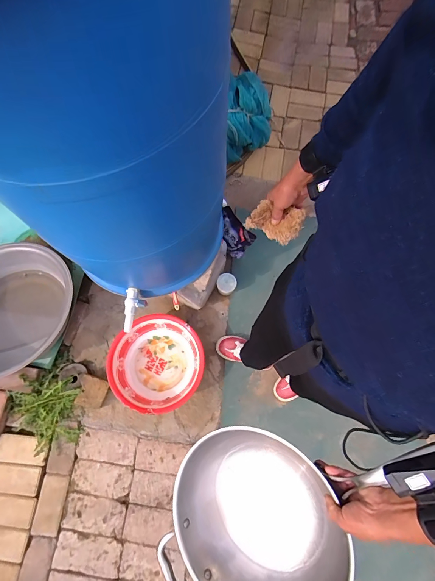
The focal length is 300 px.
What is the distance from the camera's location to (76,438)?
1147mm

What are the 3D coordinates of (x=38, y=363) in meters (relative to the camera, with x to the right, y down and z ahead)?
(-0.713, 0.292, 1.199)

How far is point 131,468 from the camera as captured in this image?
3.697 feet

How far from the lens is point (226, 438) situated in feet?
1.928

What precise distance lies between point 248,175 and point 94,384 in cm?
115.2

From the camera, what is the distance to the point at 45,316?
54.28 inches

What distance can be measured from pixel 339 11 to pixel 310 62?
443mm

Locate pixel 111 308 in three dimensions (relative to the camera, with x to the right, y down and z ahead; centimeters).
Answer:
(-45.9, 7.8, 130.0)

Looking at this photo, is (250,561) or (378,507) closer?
(378,507)

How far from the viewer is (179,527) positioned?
57.6 cm

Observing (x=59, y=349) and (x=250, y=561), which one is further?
(x=59, y=349)

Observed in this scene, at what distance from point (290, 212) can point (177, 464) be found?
996 millimetres

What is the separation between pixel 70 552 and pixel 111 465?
280 mm

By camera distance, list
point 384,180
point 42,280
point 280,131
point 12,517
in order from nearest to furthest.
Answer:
point 384,180 < point 12,517 < point 42,280 < point 280,131

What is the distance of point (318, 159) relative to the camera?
1.661 feet

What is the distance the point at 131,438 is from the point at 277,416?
23.25 inches

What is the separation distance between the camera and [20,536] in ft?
3.408

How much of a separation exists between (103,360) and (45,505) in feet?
1.726

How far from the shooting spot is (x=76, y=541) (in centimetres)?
104.4

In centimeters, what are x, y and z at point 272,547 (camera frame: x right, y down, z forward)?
(10.0, 46.9, 54.9)

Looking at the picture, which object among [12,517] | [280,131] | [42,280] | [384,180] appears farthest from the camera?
[280,131]

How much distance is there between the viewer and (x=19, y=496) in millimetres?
1075
